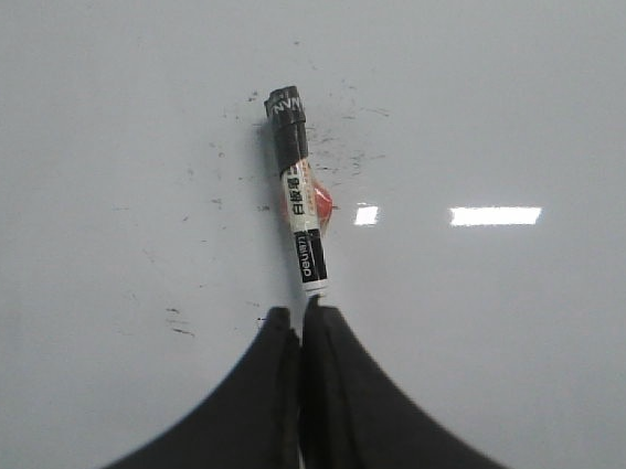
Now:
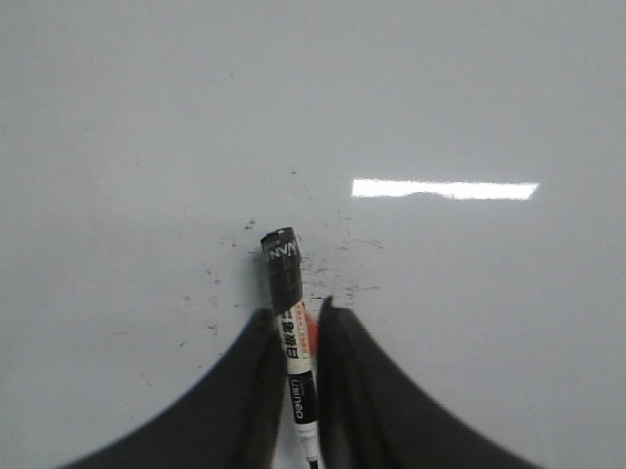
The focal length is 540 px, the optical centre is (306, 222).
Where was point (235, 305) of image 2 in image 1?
[239, 177]
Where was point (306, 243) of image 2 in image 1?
[310, 113]
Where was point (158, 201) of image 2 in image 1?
[161, 75]
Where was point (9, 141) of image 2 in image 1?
[13, 22]
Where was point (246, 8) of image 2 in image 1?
out of view
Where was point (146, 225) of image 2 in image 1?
[148, 100]
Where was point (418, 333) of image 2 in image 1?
[428, 202]
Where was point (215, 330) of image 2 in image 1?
[220, 204]
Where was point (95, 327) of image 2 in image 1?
[97, 203]
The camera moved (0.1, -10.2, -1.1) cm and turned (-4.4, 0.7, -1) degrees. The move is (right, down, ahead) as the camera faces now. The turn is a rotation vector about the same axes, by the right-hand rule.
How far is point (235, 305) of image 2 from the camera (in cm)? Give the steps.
Same point in image 1: (239, 177)
Lens distortion: small
Corrected for the turn = (239, 177) rotated by (4.4, -0.7, 1) degrees = (233, 134)
Parallax in y = 134 - 305 = -171 px
Pixels from centre = 134 - 222 = -88 px
Depth = (focal length * move down - pixels from centre * move ahead) / parallax = (540 * (-10.2) - (-88) * (-1.1)) / (-171) = (-5508 - 96.8) / (-171) = -5604.8 / (-171) = 32.8 cm
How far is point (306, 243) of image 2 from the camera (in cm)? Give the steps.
Same point in image 1: (310, 113)
Lens distortion: small
Corrected for the turn = (310, 113) rotated by (4.4, -0.7, 1) degrees = (306, 69)
Parallax in y = 69 - 243 = -174 px
Pixels from centre = 69 - 222 = -153 px
Depth = (focal length * move down - pixels from centre * move ahead) / parallax = (540 * (-10.2) - (-153) * (-1.1)) / (-174) = (-5508 - 168.3) / (-174) = -5676.3 / (-174) = 32.6 cm
